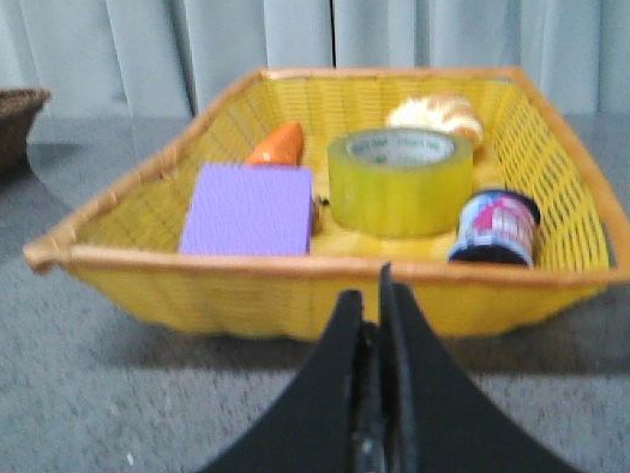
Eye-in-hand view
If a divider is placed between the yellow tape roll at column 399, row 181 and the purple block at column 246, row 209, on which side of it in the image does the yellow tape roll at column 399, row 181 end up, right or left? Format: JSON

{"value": "right"}

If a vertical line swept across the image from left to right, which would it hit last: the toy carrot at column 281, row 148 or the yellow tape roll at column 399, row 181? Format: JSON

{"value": "the yellow tape roll"}

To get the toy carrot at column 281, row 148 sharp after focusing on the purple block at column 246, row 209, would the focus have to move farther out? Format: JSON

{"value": "yes"}

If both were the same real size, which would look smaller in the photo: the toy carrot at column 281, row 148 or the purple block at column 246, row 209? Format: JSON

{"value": "the toy carrot"}

